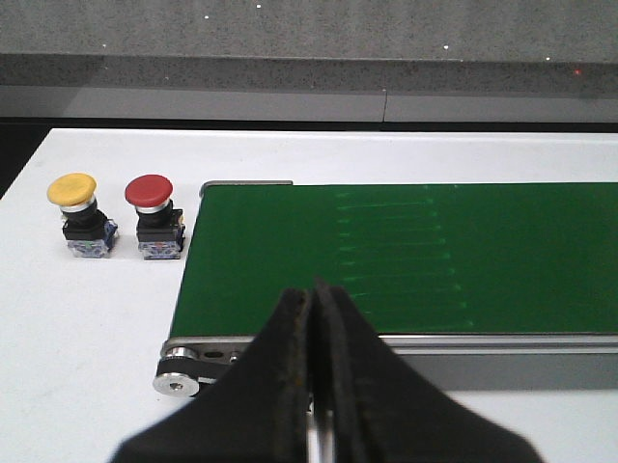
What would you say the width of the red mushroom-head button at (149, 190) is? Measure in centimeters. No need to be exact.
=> 4 centimeters.
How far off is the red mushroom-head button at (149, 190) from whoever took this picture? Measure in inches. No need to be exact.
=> 16 inches.
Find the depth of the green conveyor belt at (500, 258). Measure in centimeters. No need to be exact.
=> 35 centimeters.
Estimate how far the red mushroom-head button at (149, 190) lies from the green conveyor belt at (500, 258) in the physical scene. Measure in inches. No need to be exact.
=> 11 inches.
